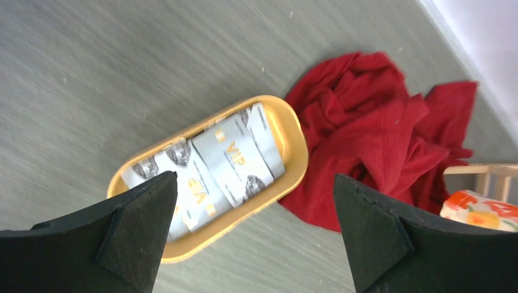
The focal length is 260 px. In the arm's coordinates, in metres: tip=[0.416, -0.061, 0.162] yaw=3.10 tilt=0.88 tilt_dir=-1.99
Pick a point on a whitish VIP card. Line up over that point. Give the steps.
Whitish VIP card: pixel (225, 148)
Going straight down, the gripper lands at: (205, 158)
Error right in the picture ≈ 0.020 m
Error up in the picture ≈ 0.010 m
Picture right, in the arm's axes = (cos(yaw), sin(yaw)) = (cos(3.10), sin(3.10)) = (-0.999, 0.042)
Picture up, in the arm's axes = (-sin(yaw), cos(yaw)) = (-0.042, -0.999)
Move = error right × picture right + error up × picture up = 0.020 × (-0.999, 0.042) + 0.010 × (-0.042, -0.999) = (-0.020, -0.009) m
New position = tip + move = (0.416, -0.061) + (-0.020, -0.009) = (0.396, -0.070) m
Distance to move = √((-0.020)² + (-0.009)²) = 0.022 m
Lined up already (within 0.02 m)? 0.022 ≥ 0.02, so no
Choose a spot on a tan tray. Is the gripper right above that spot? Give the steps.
Tan tray: pixel (182, 248)
Going straight down, the gripper lands at: (205, 158)
Error right in the picture ≈ -0.028 m
Error up in the picture ≈ -0.082 m
Picture right, in the arm's axes = (cos(yaw), sin(yaw)) = (cos(3.10), sin(3.10)) = (-0.999, 0.042)
Picture up, in the arm's axes = (-sin(yaw), cos(yaw)) = (-0.042, -0.999)
Move = error right × picture right + error up × picture up = -0.028 × (-0.999, 0.042) + (-0.082) × (-0.042, -0.999) = (0.031, 0.081) m
New position = tip + move = (0.416, -0.061) + (0.031, 0.081) = (0.447, 0.020) m
Distance to move = √(0.031² + 0.081²) = 0.087 m
Lined up (within 0.02 m)? 0.087 ≥ 0.02, so no
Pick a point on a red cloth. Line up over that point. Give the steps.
Red cloth: pixel (385, 135)
Going straight down, the gripper lands at: (205, 158)
Error right in the picture ≈ 0.156 m
Error up in the picture ≈ 0.023 m
Picture right, in the arm's axes = (cos(yaw), sin(yaw)) = (cos(3.10), sin(3.10)) = (-0.999, 0.042)
Picture up, in the arm's axes = (-sin(yaw), cos(yaw)) = (-0.042, -0.999)
Move = error right × picture right + error up × picture up = 0.156 × (-0.999, 0.042) + 0.023 × (-0.042, -0.999) = (-0.157, -0.016) m
New position = tip + move = (0.416, -0.061) + (-0.157, -0.016) = (0.259, -0.077) m
Distance to move = √((-0.157)² + (-0.016)²) = 0.158 m
Lined up already (within 0.02 m)? 0.158 ≥ 0.02, so no
